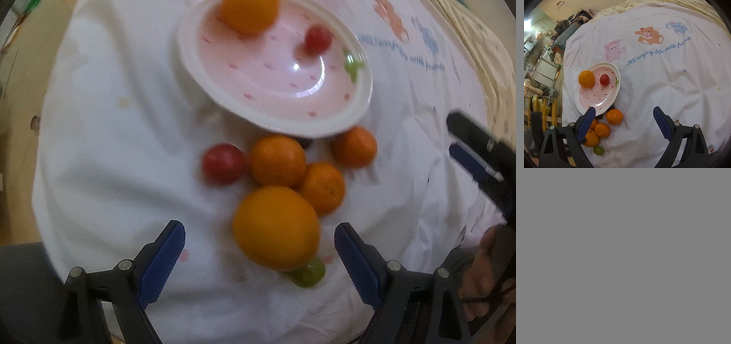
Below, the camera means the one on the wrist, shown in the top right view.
Operator: At what distance from the camera does the white cloth @ <666, 84> appear?
[A] 189 mm
[B] 318 mm
[C] 903 mm
[D] 536 mm
Robot: [A] 189 mm
Operator: What depth would a depth sensor at the camera report for the red tomato @ <604, 79>?
[A] 397 mm
[B] 248 mm
[C] 634 mm
Robot: [B] 248 mm
Operator: depth from camera for the pink strawberry-print plate @ <617, 90>
[A] 595 mm
[B] 212 mm
[C] 299 mm
[D] 422 mm
Robot: [B] 212 mm
Operator: Camera-wise, point <655, 45> or point <613, 130>, which is closer?
[A] point <655, 45>
[B] point <613, 130>
Robot: [B] point <613, 130>
Operator: How far does the camera sit from the green grape @ <598, 150>?
[A] 159 mm
[B] 84 mm
Robot: [A] 159 mm
Operator: closer one? point <625, 110> / point <632, 21>
[A] point <632, 21>
[B] point <625, 110>
Robot: [B] point <625, 110>
Operator: Give me the range from the camera to point <620, 108>.
[A] 215 mm
[B] 88 mm
[C] 138 mm
Robot: [A] 215 mm
